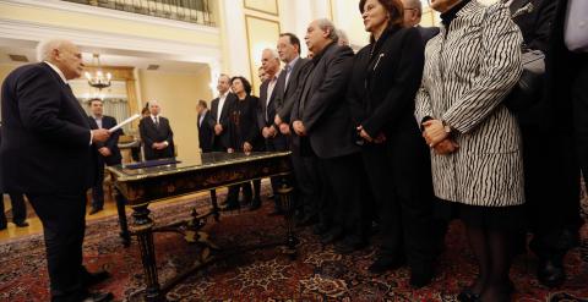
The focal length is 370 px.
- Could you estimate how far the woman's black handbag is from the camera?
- 1.71 m
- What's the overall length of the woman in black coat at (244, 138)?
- 1.54 m
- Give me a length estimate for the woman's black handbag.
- 0.31 m
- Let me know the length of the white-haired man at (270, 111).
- 1.77 m
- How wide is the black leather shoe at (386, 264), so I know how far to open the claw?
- 0.09 m
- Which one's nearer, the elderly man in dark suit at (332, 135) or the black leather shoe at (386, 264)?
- the black leather shoe
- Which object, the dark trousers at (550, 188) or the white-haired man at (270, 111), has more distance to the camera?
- the white-haired man
